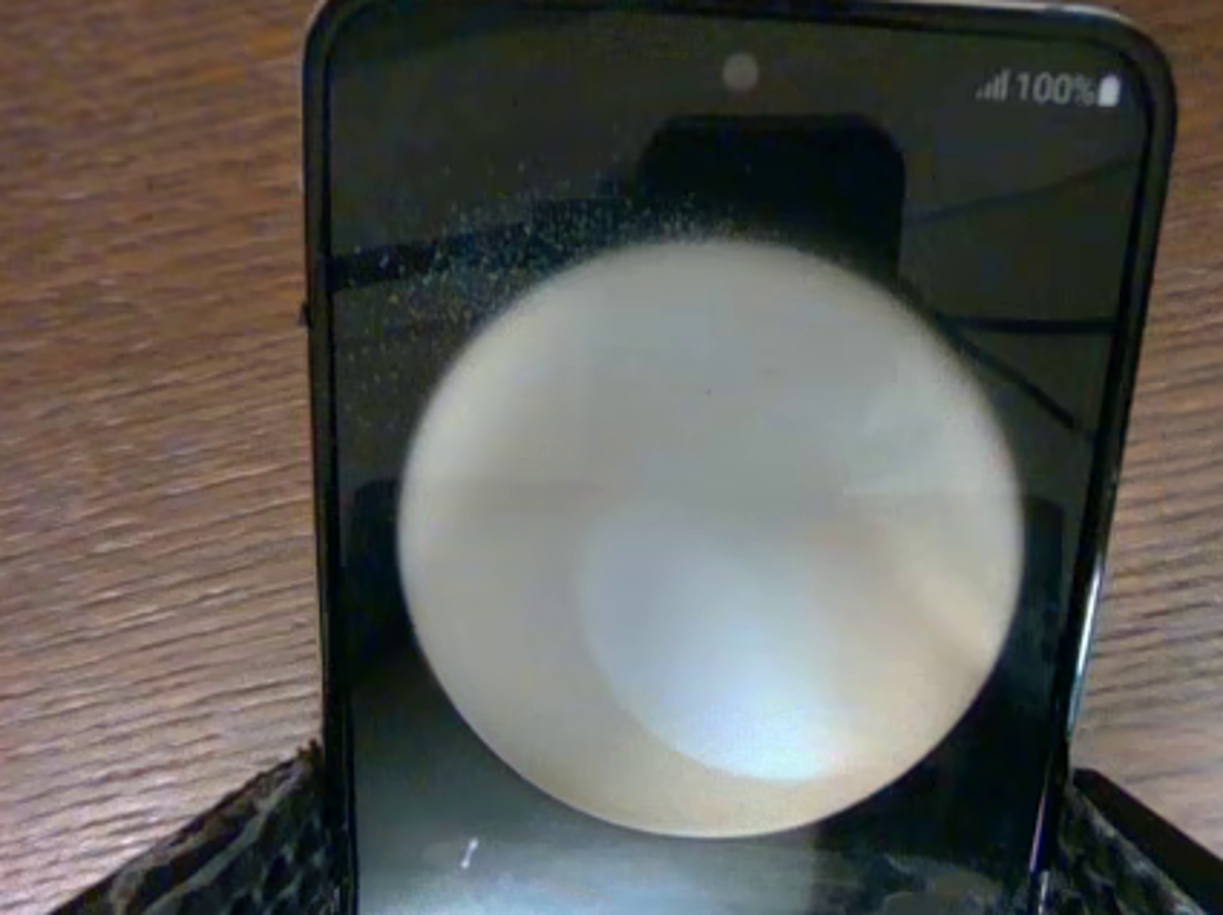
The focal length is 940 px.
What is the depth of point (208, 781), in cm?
9.8
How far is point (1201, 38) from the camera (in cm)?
8.1
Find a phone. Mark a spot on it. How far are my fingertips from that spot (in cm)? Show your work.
Where the fingertips would meet: at (698, 819), depth ≈ 9.5 cm
Phone: at (735, 225), depth ≈ 8.2 cm
Ahead = object depth − fingertip depth = 8.2 − 9.5 = -1.3 cm
Right of the fingertips ≈ 0.3 cm
Down from the fingertips ≈ -5.7 cm
Distance = √(ahead² + right² + down²) = √((-1.3)² + 0.3² + (-5.7)²) = 5.9 cm
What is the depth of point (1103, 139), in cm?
8.1
